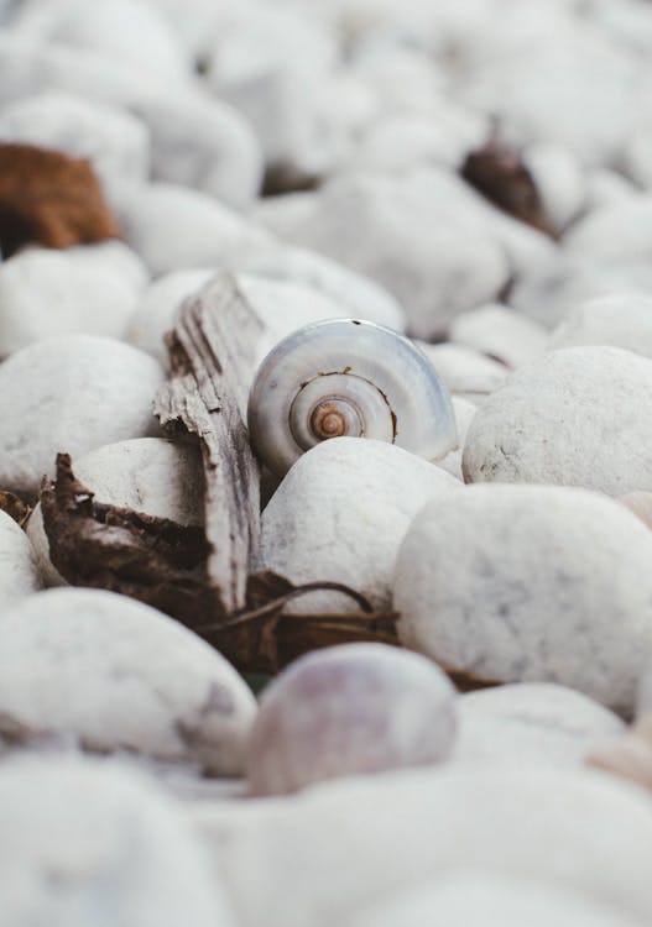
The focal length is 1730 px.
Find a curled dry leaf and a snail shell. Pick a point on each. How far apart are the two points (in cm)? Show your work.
Curled dry leaf: at (187, 580), depth ≈ 23.3 cm
Snail shell: at (348, 393), depth ≈ 27.3 cm
Difference across the image ≈ 3.5 cm
Depth difference = 27.3 - 23.3 = 4.0 cm
Straight-line distance = √(difference across the image² + depth difference²) = √(3.5² + 4.0²) = 5.3 cm
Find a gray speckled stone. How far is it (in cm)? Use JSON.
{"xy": [531, 724], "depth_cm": 21.0}
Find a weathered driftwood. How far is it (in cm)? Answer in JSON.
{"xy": [230, 512], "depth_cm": 24.7}
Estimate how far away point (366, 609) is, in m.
0.24
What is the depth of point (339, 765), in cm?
19.1
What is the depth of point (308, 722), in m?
0.19
